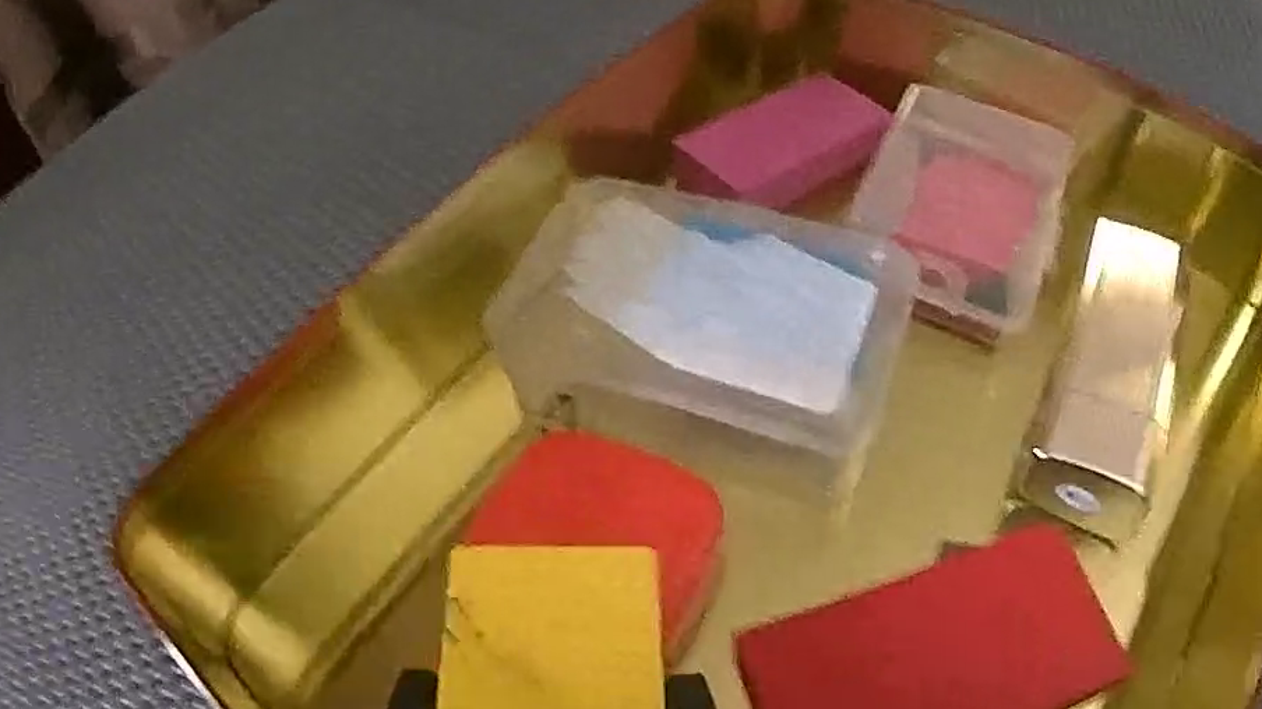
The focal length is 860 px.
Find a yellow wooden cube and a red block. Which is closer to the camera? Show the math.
Yellow wooden cube: at (550, 652), depth ≈ 11.1 cm
Red block: at (884, 684), depth ≈ 13.9 cm
Comparison: 11.1 < 13.9
Answer: yellow wooden cube
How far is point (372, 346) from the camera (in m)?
0.203
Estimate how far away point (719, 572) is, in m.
0.192
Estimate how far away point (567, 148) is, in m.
0.226
